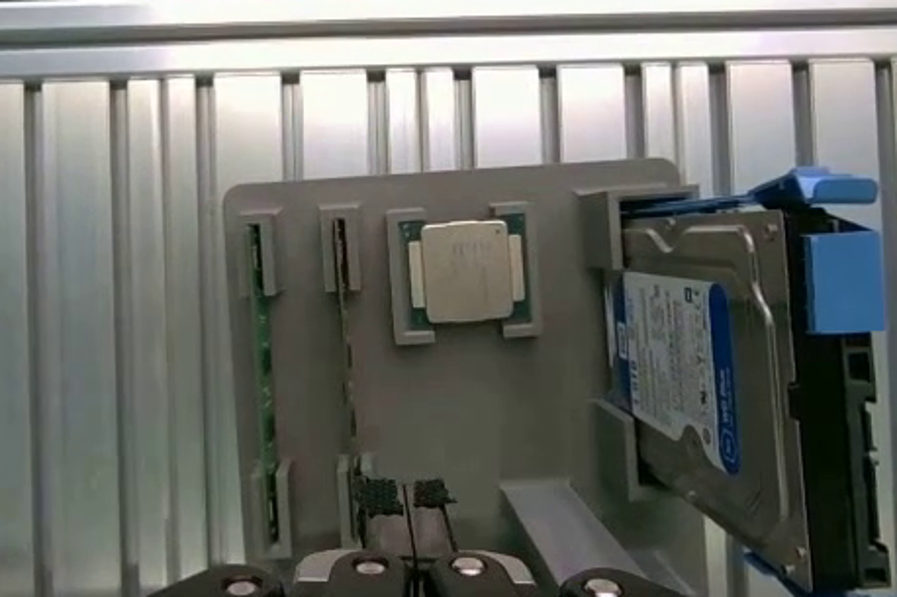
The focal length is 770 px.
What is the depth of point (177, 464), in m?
0.350
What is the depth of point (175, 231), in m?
0.354
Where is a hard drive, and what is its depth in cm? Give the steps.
Position in the image: (747, 390)
Endpoints: (737, 211), (753, 551)
Size in the image = sqrt((753 - 737)^2 + (551 - 211)^2) = 340 px
Actual size: about 10.0 cm
Depth = focal length * actual size / size in the image = 770 * 10.0 / 340 = 22.6 cm
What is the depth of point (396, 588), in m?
0.100
